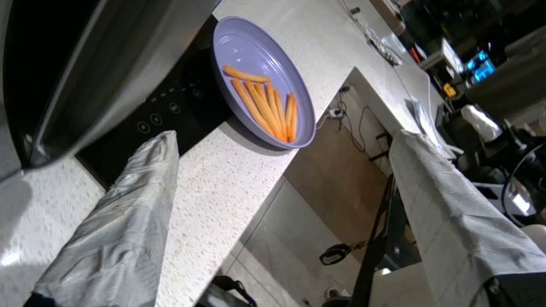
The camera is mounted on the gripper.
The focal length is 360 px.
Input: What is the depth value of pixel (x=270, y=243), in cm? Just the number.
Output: 149.4
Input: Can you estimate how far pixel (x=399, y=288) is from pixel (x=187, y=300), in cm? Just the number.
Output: 35.1
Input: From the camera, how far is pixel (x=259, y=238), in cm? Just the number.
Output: 146.1
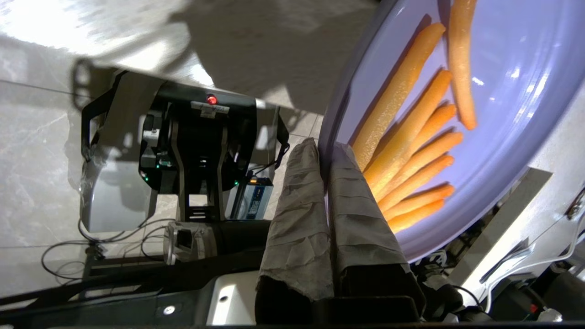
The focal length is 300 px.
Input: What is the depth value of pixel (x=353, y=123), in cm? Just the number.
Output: 13.9
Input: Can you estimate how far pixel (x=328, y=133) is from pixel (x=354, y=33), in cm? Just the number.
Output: 16.0
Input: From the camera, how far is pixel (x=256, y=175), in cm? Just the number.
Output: 98.8
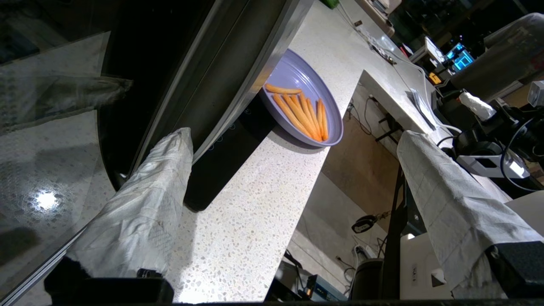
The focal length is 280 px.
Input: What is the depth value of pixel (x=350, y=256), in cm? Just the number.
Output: 154.5
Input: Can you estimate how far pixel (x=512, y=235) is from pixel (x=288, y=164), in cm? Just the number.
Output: 31.6
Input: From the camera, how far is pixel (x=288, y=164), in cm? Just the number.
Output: 38.4
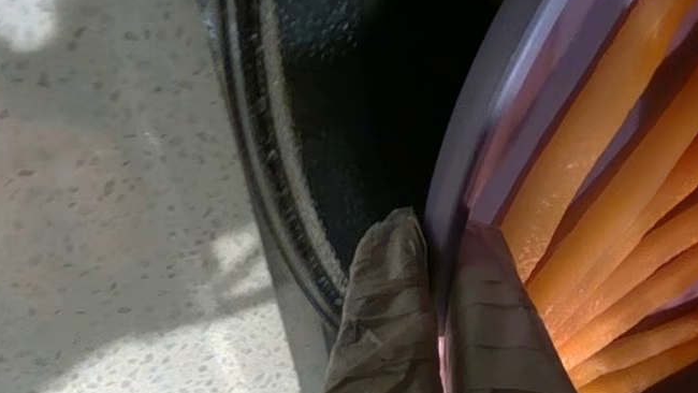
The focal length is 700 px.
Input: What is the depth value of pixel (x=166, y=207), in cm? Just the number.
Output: 20.3
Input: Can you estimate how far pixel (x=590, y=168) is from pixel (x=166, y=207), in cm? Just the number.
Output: 11.6
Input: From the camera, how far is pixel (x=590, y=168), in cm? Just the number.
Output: 15.1
